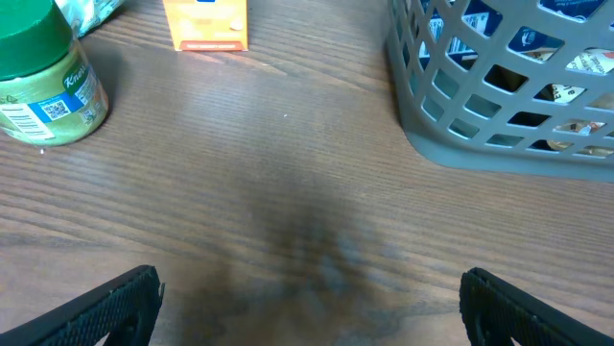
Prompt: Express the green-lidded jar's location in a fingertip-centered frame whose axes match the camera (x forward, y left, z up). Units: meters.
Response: 0.096, 0.157, 0.078

